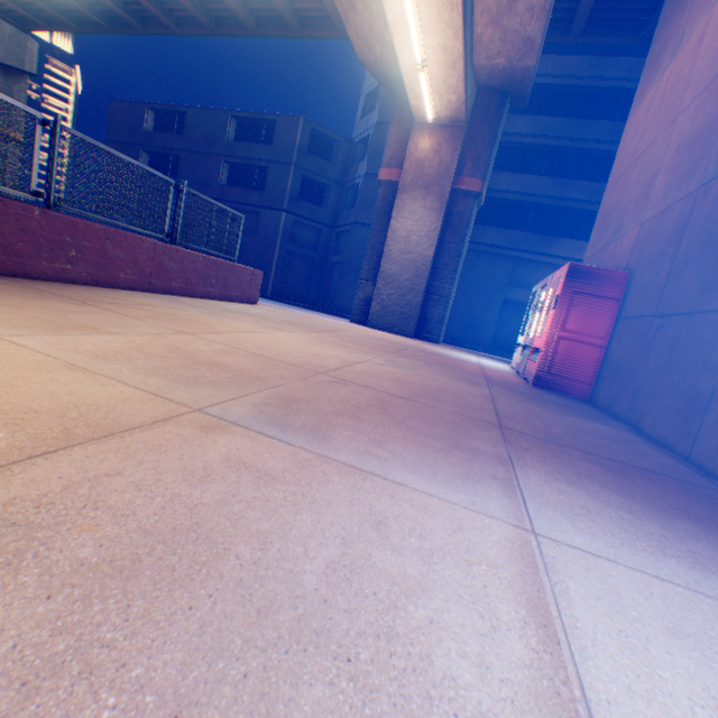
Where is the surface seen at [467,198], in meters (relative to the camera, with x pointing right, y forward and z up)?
(3.20, 10.62, 4.76)

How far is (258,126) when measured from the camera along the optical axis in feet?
82.4

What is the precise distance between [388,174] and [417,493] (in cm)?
1163

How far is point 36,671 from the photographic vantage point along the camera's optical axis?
22.0 inches

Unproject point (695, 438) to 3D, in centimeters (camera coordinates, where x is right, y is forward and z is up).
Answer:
(283, 302, -67)

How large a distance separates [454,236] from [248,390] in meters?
10.1

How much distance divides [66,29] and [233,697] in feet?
79.2

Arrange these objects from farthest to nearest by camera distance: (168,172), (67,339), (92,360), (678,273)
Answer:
(168,172) > (678,273) > (67,339) > (92,360)

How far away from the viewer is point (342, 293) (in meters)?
23.4

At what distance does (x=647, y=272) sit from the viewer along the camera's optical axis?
4.77 metres

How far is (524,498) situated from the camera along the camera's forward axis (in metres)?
1.58

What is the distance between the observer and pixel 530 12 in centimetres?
693

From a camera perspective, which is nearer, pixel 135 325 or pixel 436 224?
pixel 135 325

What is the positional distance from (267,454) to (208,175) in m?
29.7

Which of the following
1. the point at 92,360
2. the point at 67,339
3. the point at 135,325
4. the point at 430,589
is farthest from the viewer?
the point at 135,325

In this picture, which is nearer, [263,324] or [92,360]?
[92,360]

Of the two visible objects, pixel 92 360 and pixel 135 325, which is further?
pixel 135 325

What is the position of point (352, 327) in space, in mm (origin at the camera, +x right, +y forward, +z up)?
(-175, 10164, 905)

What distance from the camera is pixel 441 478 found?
1591 mm

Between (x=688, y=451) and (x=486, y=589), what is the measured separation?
3.24 metres

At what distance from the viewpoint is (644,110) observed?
680 centimetres

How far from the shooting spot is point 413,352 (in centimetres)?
686

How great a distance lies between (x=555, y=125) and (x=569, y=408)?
21.3 meters
